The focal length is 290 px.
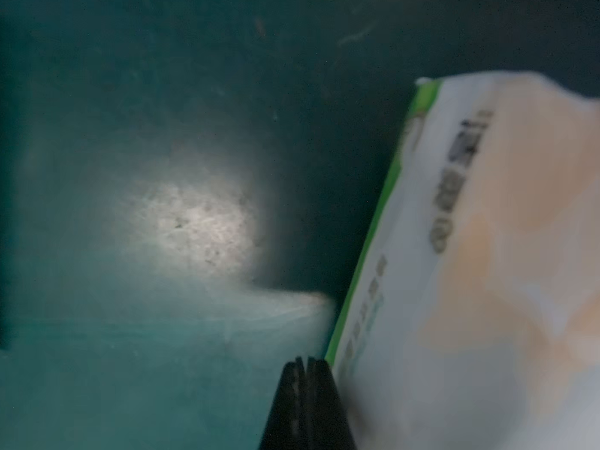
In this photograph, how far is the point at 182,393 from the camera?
135 mm

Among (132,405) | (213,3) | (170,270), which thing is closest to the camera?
(213,3)

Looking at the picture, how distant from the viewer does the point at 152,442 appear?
0.15 m

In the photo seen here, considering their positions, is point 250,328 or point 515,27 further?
point 250,328

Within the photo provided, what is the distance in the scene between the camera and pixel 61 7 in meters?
0.09

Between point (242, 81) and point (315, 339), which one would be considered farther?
point (315, 339)

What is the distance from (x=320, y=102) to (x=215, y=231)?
57mm

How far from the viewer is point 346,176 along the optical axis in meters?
0.10

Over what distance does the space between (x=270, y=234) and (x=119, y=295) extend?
0.07 meters

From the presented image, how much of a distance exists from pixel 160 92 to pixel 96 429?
6.11 inches

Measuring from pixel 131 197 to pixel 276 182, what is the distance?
0.05 metres

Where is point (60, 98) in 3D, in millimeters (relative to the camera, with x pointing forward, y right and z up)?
(93, -80, 39)

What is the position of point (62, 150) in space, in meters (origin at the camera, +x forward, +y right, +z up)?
(0.099, -0.083, 0.024)

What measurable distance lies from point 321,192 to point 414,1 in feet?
0.20

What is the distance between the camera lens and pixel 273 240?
10.9 centimetres

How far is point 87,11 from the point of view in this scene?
8.5 cm

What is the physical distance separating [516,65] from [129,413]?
0.21m

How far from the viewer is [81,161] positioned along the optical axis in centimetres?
10.0

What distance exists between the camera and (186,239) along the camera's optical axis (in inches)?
4.29

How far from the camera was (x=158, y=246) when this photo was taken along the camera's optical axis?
4.34 inches

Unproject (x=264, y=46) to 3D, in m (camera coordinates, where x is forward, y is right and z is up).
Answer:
(0.089, -0.011, 0.052)

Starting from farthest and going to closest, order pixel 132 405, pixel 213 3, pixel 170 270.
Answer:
1. pixel 132 405
2. pixel 170 270
3. pixel 213 3
